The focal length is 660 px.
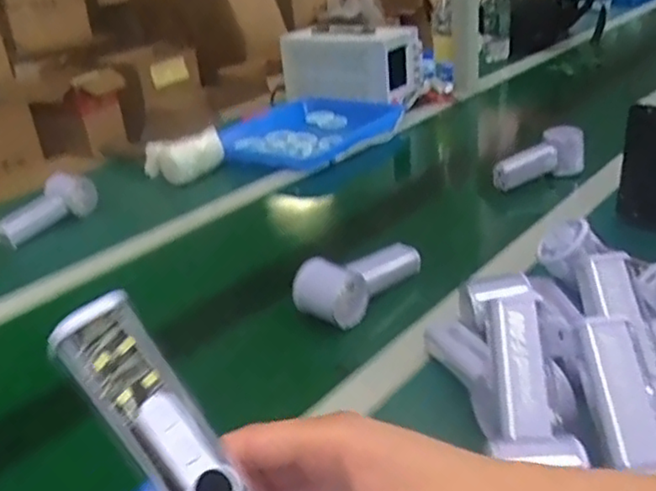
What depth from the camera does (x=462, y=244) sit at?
1622 mm

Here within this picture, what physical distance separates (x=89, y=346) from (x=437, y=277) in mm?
1322

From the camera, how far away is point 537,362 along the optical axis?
0.448 m

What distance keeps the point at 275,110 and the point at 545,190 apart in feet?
2.309

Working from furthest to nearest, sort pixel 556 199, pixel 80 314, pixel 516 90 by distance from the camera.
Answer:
pixel 516 90, pixel 556 199, pixel 80 314

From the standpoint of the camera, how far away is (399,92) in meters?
1.362

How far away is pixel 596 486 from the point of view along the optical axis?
273 mm

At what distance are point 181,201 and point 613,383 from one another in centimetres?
80.1

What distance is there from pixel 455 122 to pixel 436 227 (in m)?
0.241

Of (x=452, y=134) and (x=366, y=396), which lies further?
(x=452, y=134)

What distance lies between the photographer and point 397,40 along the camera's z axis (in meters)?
1.301

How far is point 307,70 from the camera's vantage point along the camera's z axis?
1.385 meters

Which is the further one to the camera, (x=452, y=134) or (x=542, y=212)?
(x=452, y=134)

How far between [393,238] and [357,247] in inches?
5.09

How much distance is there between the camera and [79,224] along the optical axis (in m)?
1.004

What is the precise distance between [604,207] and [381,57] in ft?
1.917

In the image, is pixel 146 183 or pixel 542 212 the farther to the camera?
pixel 146 183

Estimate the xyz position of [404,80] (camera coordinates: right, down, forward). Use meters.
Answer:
(0.157, -0.337, 1.353)

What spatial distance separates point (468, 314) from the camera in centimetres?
60.3

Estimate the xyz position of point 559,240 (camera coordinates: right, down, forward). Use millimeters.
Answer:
(221, -4, 632)

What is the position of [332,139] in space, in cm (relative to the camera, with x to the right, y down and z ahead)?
(0.8, -18.7, 117.2)

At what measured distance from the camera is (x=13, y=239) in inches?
36.49

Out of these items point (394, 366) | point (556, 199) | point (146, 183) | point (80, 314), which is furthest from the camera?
point (146, 183)
